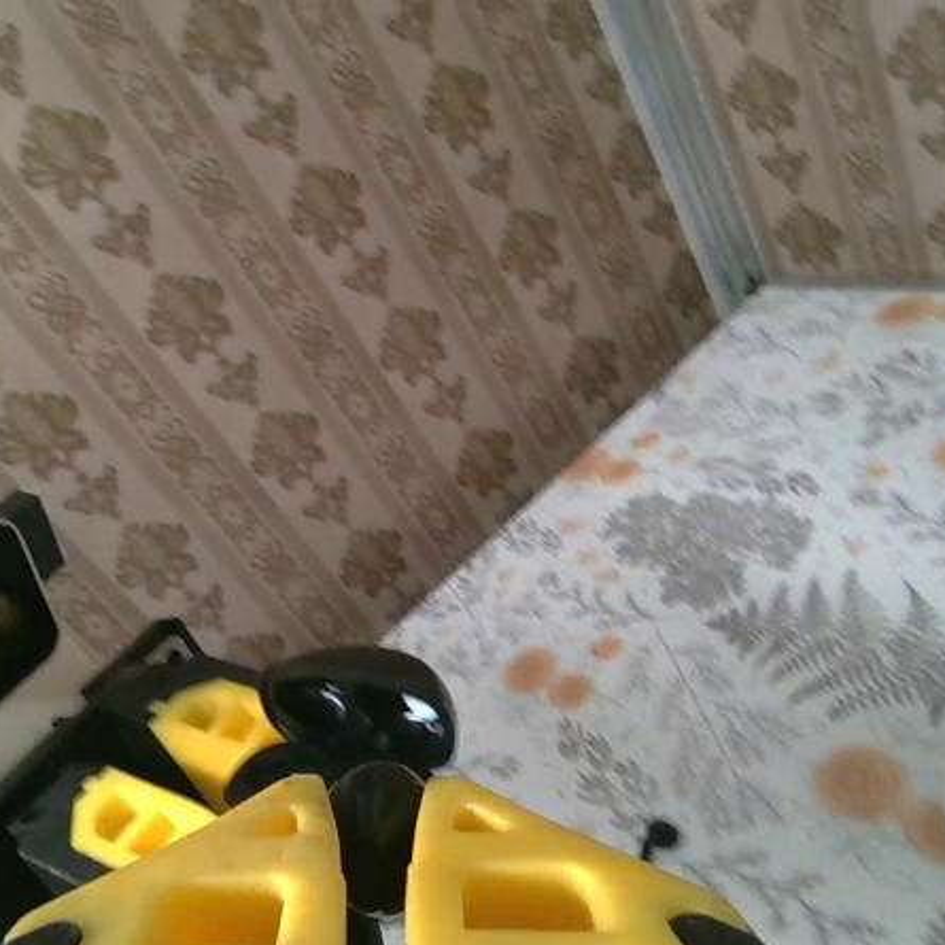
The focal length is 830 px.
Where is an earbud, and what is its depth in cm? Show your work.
Pixel: (372, 818)
Opposite edges: (356, 909), (381, 762)
Apparent span = √((381 − 356)² + (909 − 762)²) = 149 px
Physical span ≈ 1.5 cm
Depth = focal length × physical span / apparent span = 830 × 1.5 / 149 = 8.4 cm
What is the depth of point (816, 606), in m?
0.484
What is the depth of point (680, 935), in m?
0.060
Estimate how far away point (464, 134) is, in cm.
68.8
